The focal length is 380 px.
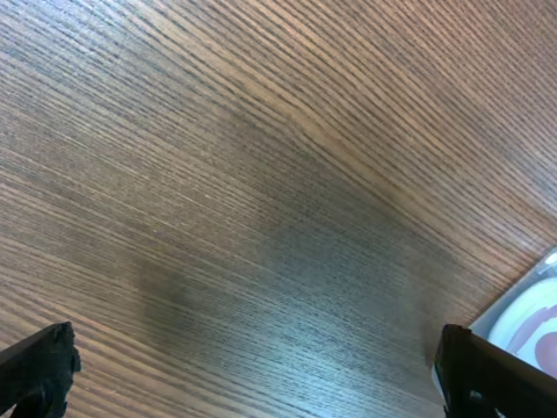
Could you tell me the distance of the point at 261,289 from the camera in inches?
7.14

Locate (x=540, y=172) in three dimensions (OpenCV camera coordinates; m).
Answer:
(0.124, -0.017, 0.184)

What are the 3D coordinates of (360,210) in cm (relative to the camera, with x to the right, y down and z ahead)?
(3.7, 0.1, 17.4)

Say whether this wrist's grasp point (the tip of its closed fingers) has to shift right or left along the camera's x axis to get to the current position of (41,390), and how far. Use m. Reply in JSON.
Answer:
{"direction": "left", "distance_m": 0.046}

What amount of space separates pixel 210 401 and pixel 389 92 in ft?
0.590

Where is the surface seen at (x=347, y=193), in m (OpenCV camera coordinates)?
(0.031, -0.007, 0.170)

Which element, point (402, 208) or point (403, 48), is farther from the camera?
point (402, 208)

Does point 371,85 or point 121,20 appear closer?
point 121,20

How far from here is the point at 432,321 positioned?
20.8cm

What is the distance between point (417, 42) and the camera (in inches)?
5.93

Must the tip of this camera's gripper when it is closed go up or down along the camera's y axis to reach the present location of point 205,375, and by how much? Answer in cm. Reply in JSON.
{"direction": "down", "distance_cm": 5.4}

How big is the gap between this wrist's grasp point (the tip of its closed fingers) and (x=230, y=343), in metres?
0.103

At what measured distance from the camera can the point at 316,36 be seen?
143mm

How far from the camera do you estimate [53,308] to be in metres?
0.166

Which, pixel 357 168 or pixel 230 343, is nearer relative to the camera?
pixel 357 168

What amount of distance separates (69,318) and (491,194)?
0.681ft

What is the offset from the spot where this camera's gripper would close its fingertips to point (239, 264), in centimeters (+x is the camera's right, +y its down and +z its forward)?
(-1.2, -0.8, 7.9)

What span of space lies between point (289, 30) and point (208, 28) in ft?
0.099

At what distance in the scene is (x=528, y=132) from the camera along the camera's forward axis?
0.573ft

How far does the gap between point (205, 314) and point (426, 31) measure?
0.155 meters

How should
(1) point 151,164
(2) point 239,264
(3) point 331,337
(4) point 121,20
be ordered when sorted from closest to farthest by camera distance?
(4) point 121,20 → (1) point 151,164 → (2) point 239,264 → (3) point 331,337

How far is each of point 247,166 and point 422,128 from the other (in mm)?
77

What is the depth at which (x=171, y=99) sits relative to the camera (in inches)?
5.59

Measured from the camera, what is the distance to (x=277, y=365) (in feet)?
0.660

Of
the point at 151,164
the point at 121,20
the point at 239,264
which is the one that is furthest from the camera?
the point at 239,264

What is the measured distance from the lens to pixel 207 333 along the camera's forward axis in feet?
0.610

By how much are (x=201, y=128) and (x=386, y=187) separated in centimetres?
8.6
